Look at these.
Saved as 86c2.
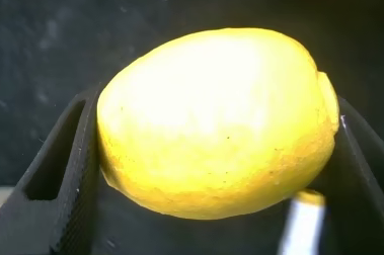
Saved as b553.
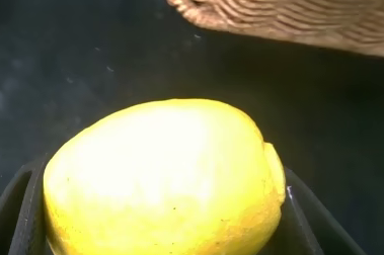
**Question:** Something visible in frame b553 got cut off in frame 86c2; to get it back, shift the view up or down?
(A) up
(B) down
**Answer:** A

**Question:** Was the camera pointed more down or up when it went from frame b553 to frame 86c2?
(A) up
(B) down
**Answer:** B

